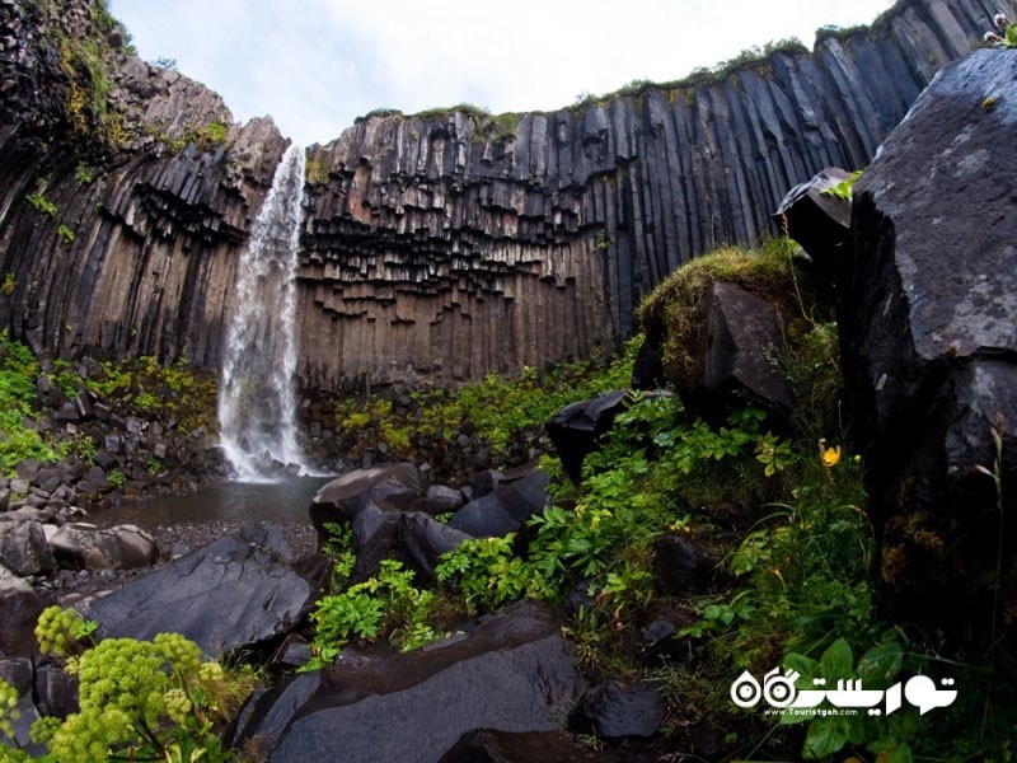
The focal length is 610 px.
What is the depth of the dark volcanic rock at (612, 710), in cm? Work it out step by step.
Edge pixels: (573, 711), (666, 711)
Physical span ≈ 35.6 cm
Apparent span = 666 − 573 = 93 px
Depth = focal length × physical span / apparent span = 610 × 35.6 / 93 = 233.5 cm
